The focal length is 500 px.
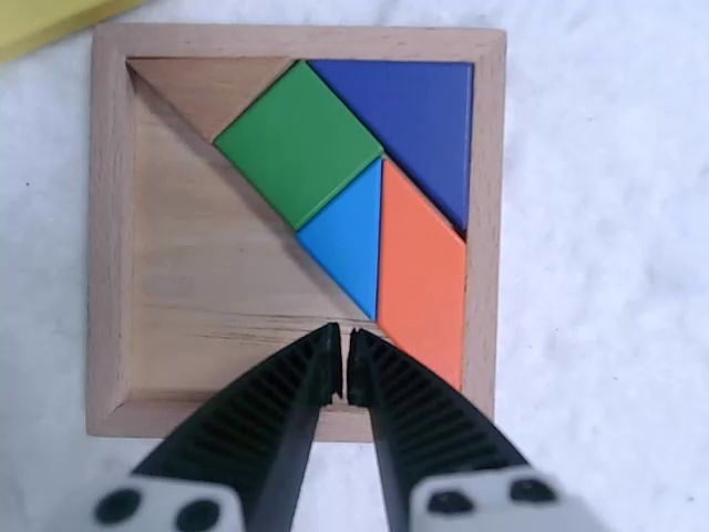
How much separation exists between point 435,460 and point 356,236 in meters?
0.07

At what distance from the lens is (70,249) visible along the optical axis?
152 mm

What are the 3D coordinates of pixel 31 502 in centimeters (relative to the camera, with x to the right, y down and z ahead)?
(-10.3, 7.2, 15.2)

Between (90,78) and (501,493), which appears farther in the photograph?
(90,78)

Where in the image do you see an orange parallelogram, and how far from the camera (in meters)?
(423,272), 0.142 meters

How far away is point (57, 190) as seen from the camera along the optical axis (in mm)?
152

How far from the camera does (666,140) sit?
0.15 m

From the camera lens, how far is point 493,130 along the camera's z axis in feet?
0.47

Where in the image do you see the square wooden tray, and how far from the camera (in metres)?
(112, 222), 0.147 metres

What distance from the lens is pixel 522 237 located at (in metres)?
0.15

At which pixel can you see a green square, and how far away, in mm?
(300,143), 141 mm

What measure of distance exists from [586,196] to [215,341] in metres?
0.12

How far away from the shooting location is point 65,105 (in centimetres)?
15.1

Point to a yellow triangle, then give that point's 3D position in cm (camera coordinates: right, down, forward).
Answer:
(44, 20), at (-9.2, -7.0, 14.2)

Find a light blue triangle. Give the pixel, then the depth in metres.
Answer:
[346,237], 0.141 metres

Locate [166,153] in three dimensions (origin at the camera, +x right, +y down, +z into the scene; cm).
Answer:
(-6.0, -3.4, 15.0)

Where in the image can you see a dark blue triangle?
(415, 116)

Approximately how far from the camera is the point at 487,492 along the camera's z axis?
75mm

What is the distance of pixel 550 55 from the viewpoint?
0.15 m

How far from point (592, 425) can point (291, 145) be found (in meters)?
0.12

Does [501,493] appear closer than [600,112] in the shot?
Yes

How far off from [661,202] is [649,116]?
0.085 ft
